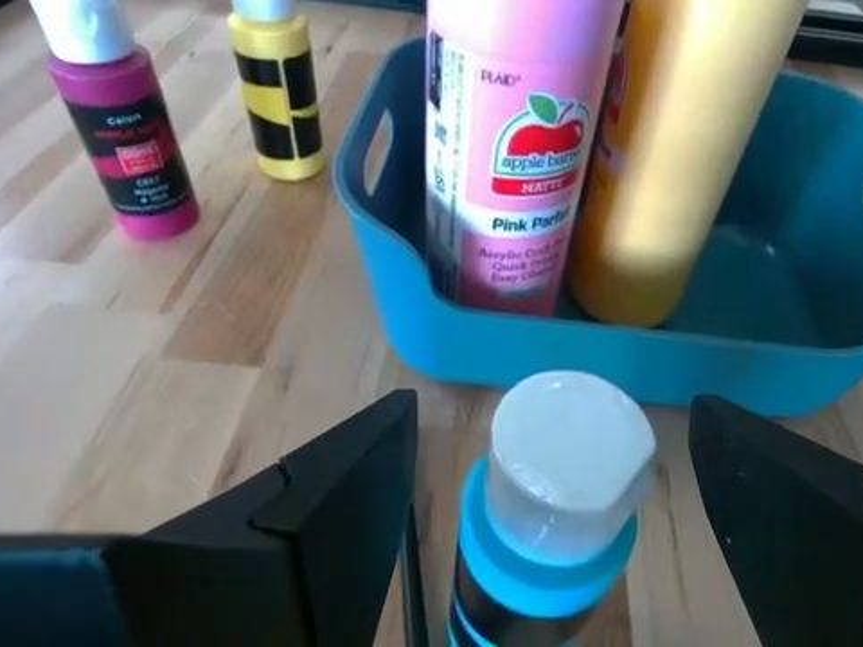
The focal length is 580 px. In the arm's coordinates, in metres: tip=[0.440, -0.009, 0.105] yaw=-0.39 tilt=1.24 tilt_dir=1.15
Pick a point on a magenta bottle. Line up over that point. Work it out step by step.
Magenta bottle: at (115, 117)
Where the gripper would land: (559, 429)
Gap right in the image: about -0.158 m
Gap up in the image: about 0.145 m
Image right, in the arm's axes = (cos(yaw), sin(yaw)) = (cos(-0.39), sin(-0.39)) = (0.925, -0.380)
Image up, in the arm's axes = (-sin(yaw), cos(yaw)) = (0.380, 0.925)
Move = gap right * image right + gap up * image up = -0.158 * (0.925, -0.380) + 0.145 * (0.380, 0.925) = (-0.091, 0.194) m
Target = tip + move = (0.440, -0.009) + (-0.091, 0.194) = (0.349, 0.185) m
Distance to move = sqrt((-0.091)^2 + 0.194^2) = 0.214 m
Lined up already (within 0.02 m)? 0.214 >= 0.02, so no
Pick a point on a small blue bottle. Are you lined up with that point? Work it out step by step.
Small blue bottle: at (545, 486)
Where the gripper would land: (559, 429)
Gap right in the image: about -0.006 m
Gap up in the image: about -0.021 m
Image right, in the arm's axes = (cos(yaw), sin(yaw)) = (cos(-0.39), sin(-0.39)) = (0.925, -0.380)
Image up, in the arm's axes = (-sin(yaw), cos(yaw)) = (0.380, 0.925)
Move = gap right * image right + gap up * image up = -0.006 * (0.925, -0.380) + (-0.021) * (0.380, 0.925) = (-0.014, -0.017) m
Target = tip + move = (0.440, -0.009) + (-0.014, -0.017) = (0.426, -0.026) m
Distance to move = sqrt((-0.014)^2 + (-0.017)^2) = 0.022 m
Lined up (within 0.02 m)? 0.022 >= 0.02, so no
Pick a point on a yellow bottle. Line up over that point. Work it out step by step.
Yellow bottle: at (673, 153)
Where the gripper would land: (559, 429)
Gap right in the image: about 0.042 m
Gap up in the image: about 0.108 m
Image right, in the arm's axes = (cos(yaw), sin(yaw)) = (cos(-0.39), sin(-0.39)) = (0.925, -0.380)
Image up, in the arm's axes = (-sin(yaw), cos(yaw)) = (0.380, 0.925)
Move = gap right * image right + gap up * image up = 0.042 * (0.925, -0.380) + 0.108 * (0.380, 0.925) = (0.080, 0.084) m
Target = tip + move = (0.440, -0.009) + (0.080, 0.084) = (0.520, 0.075) m
Distance to move = sqrt(0.080^2 + 0.084^2) = 0.116 m
Lined up already (within 0.02 m)? 0.116 >= 0.02, so no
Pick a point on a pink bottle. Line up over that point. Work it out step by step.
Pink bottle: at (511, 153)
Where the gripper would land: (559, 429)
Gap right in the image: about -0.011 m
Gap up in the image: about 0.074 m
Image right, in the arm's axes = (cos(yaw), sin(yaw)) = (cos(-0.39), sin(-0.39)) = (0.925, -0.380)
Image up, in the arm's axes = (-sin(yaw), cos(yaw)) = (0.380, 0.925)
Move = gap right * image right + gap up * image up = -0.011 * (0.925, -0.380) + 0.074 * (0.380, 0.925) = (0.018, 0.073) m
Target = tip + move = (0.440, -0.009) + (0.018, 0.073) = (0.458, 0.064) m
Distance to move = sqrt(0.018^2 + 0.073^2) = 0.075 m
Lined up already (within 0.02 m)? 0.075 >= 0.02, so no
